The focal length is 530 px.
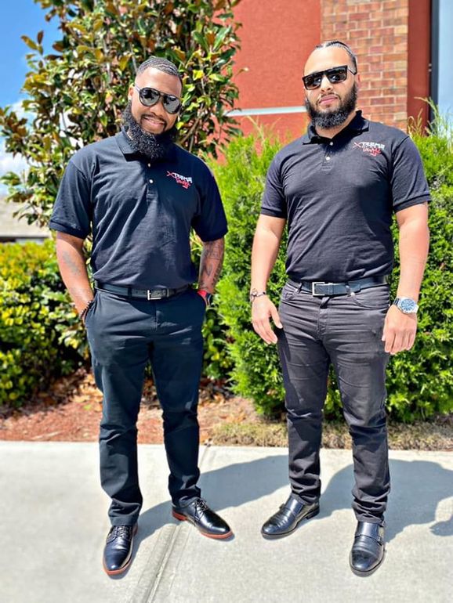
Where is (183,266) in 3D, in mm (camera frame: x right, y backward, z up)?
(-207, -2510, 166)

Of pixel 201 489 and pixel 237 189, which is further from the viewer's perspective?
pixel 237 189

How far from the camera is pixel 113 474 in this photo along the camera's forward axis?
252cm

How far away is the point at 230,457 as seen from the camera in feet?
11.4

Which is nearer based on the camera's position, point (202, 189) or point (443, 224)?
point (202, 189)

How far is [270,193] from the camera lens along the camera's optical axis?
102 inches

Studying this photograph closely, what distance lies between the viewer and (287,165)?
8.18 ft

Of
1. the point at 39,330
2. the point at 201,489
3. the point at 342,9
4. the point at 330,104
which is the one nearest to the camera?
the point at 330,104

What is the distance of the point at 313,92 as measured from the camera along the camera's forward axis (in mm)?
2371

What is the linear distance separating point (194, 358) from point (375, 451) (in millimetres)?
946

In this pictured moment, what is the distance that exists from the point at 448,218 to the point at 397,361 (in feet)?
3.17

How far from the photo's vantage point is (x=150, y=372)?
4523 millimetres

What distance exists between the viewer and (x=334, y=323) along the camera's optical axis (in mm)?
2373

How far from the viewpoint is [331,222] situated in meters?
2.36

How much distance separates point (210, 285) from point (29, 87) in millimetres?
2538

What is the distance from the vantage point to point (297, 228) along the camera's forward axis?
2.47m

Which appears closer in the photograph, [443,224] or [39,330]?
[443,224]

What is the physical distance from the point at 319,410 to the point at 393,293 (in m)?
1.18

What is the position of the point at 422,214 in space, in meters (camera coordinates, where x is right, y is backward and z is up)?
(0.83, -2.23, 0.37)

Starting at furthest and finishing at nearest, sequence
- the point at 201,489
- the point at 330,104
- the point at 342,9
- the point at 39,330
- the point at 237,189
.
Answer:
the point at 342,9 → the point at 39,330 → the point at 237,189 → the point at 201,489 → the point at 330,104

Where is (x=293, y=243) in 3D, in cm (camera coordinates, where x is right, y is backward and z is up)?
(32, -251, 28)

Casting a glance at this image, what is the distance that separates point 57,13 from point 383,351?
3.69 meters

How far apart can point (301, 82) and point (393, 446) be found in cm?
446
